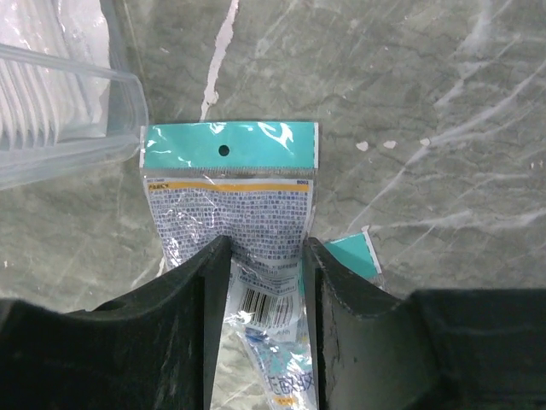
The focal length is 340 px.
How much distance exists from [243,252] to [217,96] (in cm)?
6.9

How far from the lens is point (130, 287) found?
0.179m

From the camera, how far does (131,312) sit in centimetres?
6.6

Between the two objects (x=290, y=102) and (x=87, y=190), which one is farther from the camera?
(x=87, y=190)

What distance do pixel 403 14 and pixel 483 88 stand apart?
0.132ft

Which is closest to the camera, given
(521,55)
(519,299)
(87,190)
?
(519,299)

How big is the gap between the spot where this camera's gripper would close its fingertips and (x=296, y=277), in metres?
0.020

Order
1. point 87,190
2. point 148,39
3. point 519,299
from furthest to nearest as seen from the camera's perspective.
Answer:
point 87,190
point 148,39
point 519,299

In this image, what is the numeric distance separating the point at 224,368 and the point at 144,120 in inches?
5.29

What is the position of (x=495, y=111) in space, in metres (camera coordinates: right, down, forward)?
(0.081, -0.034, 0.124)

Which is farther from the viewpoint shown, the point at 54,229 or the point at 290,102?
the point at 54,229

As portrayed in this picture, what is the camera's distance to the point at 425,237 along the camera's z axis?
14.1cm

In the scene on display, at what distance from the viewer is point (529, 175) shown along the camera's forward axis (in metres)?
0.127

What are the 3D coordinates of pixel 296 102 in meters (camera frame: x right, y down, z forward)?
(0.007, -0.041, 0.138)

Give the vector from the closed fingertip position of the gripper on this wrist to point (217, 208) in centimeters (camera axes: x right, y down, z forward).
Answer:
(-2.5, -1.4, 0.2)

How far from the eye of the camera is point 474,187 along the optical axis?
0.434ft

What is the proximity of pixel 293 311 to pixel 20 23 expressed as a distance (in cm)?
16.8

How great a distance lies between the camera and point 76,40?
14.3 cm

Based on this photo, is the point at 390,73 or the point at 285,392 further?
the point at 285,392

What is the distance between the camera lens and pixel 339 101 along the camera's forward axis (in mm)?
135

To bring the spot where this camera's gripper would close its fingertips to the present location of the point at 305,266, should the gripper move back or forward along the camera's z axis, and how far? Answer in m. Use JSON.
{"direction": "back", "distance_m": 0.018}

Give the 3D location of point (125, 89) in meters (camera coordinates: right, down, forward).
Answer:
(-0.069, -0.051, 0.150)

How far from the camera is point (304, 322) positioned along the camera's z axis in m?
0.151

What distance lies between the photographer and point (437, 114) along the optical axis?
0.422 feet

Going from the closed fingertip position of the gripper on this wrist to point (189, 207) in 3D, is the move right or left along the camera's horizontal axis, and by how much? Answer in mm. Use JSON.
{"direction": "left", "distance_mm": 38}

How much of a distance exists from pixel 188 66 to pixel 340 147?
7.4 cm

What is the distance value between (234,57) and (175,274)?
0.092 meters
